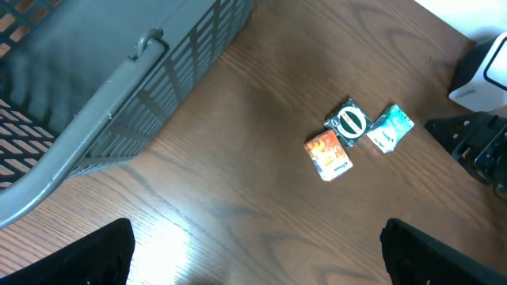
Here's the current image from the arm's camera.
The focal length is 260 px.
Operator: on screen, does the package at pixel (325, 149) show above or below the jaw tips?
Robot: The package at pixel (325, 149) appears above the jaw tips in the shot.
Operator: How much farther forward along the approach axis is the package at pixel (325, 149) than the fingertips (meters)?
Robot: I'd say 0.310 meters.
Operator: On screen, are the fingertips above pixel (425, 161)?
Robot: No.
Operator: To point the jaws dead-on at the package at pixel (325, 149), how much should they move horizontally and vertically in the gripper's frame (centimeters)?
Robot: Shift 11.6 centimeters right and 12.6 centimeters down.
